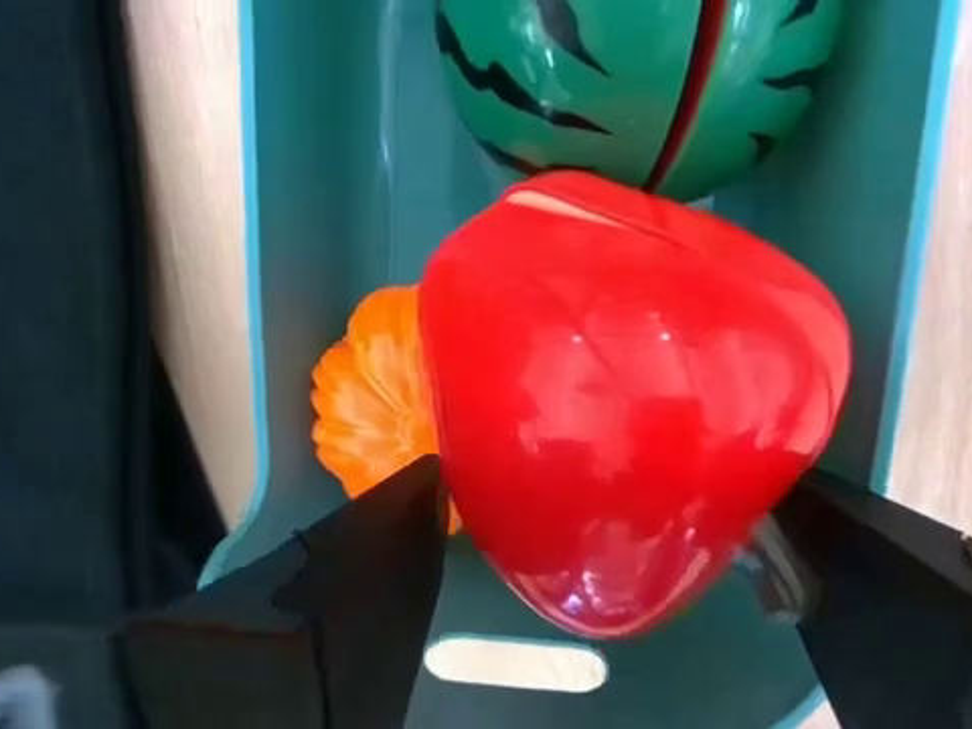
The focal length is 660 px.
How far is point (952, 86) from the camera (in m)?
0.13
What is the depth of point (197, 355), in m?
0.16
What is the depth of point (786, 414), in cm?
7.5
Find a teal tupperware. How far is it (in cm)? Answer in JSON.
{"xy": [371, 175], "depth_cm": 14.1}
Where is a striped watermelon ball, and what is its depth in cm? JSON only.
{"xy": [646, 92], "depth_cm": 8.8}
